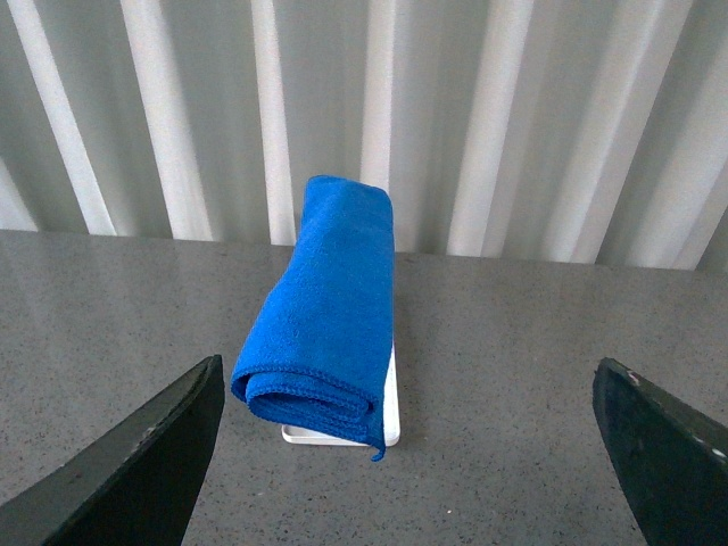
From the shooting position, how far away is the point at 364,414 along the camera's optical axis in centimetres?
28.7

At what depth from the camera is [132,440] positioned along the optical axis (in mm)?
71

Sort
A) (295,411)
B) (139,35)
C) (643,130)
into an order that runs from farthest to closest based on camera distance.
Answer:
1. (643,130)
2. (139,35)
3. (295,411)

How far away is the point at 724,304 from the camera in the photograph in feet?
2.119

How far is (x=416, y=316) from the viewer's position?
580mm

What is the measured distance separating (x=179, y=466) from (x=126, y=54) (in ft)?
2.219

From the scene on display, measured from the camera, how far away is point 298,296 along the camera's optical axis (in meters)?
0.335

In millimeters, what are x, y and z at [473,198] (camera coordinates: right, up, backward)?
(162, 120, -668)

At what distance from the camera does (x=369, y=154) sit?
63.3 centimetres

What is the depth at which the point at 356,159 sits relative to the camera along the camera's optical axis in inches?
25.74

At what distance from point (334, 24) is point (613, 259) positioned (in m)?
0.574

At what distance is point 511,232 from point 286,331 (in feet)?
1.728

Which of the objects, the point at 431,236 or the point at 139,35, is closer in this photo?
the point at 139,35

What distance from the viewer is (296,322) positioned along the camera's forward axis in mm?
311

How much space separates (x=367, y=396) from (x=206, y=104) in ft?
1.700

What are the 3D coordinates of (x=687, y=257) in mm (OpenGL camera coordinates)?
(519, 36, -721)

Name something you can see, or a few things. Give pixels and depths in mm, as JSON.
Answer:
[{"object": "towel", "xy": [323, 303], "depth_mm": 332}]

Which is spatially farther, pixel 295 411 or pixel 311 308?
pixel 311 308
